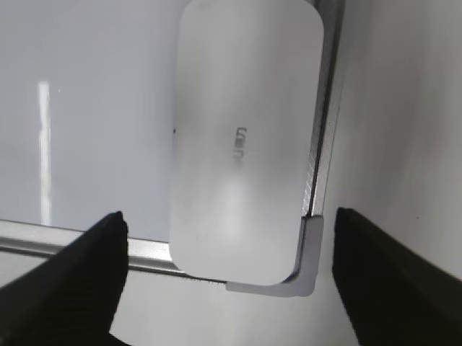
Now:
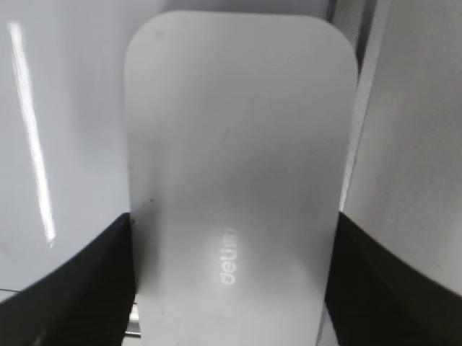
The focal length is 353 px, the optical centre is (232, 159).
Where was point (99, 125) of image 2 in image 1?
[150, 80]
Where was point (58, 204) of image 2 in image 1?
[111, 145]
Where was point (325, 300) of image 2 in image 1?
on the gripper
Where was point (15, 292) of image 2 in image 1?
[63, 226]
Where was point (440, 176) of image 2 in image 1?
[408, 130]
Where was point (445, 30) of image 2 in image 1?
[402, 15]
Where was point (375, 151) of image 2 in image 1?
[356, 108]
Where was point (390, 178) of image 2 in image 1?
[368, 131]
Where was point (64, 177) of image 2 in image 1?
[119, 122]
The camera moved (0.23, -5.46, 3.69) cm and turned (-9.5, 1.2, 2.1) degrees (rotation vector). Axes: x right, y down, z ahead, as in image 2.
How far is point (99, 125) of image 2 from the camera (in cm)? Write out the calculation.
Same point in image 1: (150, 80)
Lens distortion: small
With the camera's turn undone = (150, 80) rotated by (9.5, -1.2, -2.1) degrees = (133, 18)
Parallax in y = 18 − 125 = -107 px
Pixels from centre = 18 − 159 = -141 px
Depth = (focal length × move down − pixels from centre × move ahead) ÷ parallax = (353 × (-5.46) − (-141) × 3.69) ÷ (-107) = (-1927.38 − (-520.29)) ÷ (-107) = -1407.09 ÷ (-107) = 13.2 cm
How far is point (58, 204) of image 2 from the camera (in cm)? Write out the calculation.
Same point in image 1: (111, 145)
Lens distortion: small
With the camera's turn undone = (111, 145) rotated by (9.5, -1.2, -2.1) degrees = (99, 90)
Parallax in y = 90 − 204 = -114 px
Pixels from centre = 90 − 159 = -69 px
Depth = (focal length × move down − pixels from centre × move ahead) ÷ parallax = (353 × (-5.46) − (-69) × 3.69) ÷ (-114) = (-1927.38 − (-254.61)) ÷ (-114) = -1672.77 ÷ (-114) = 14.7 cm
